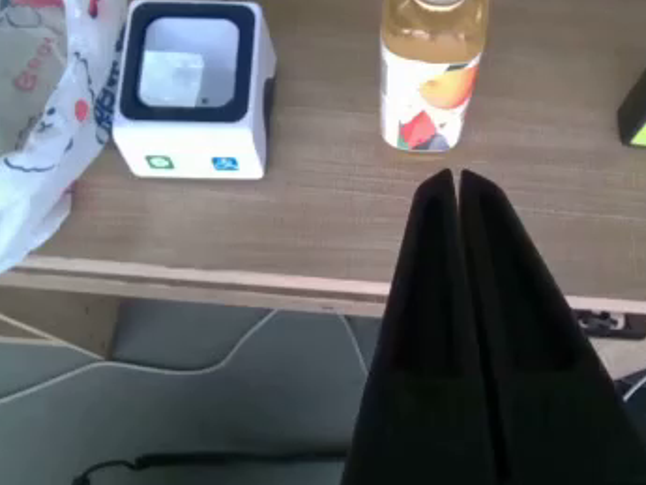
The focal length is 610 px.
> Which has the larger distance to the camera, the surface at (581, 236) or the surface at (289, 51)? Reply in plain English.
Of the two, the surface at (581, 236) and the surface at (289, 51), the farther is the surface at (289, 51).
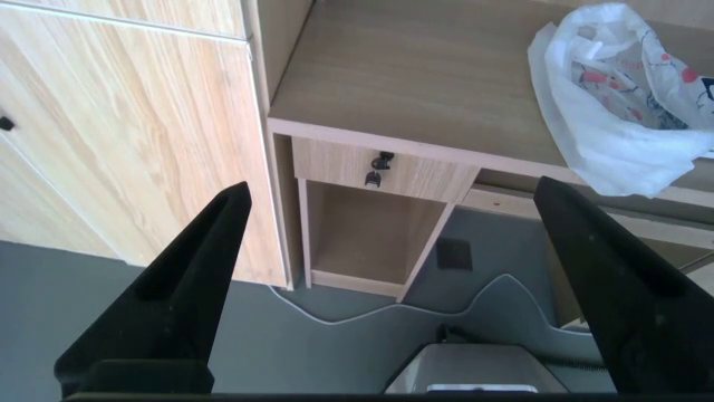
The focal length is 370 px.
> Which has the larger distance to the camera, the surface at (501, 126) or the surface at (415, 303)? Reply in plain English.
Of the two, the surface at (501, 126) and the surface at (415, 303), the farther is the surface at (415, 303).
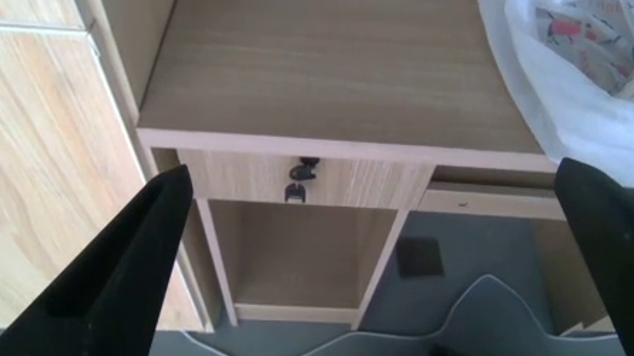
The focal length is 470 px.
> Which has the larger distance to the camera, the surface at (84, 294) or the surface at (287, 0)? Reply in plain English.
Of the two, the surface at (84, 294) and the surface at (287, 0), the farther is the surface at (287, 0).
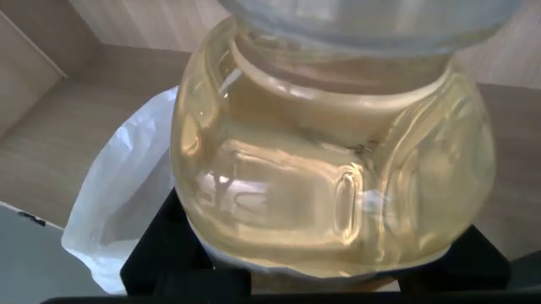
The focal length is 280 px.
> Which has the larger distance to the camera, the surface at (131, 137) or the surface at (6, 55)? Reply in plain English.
Of the two, the surface at (131, 137) and the surface at (6, 55), the farther is the surface at (6, 55).
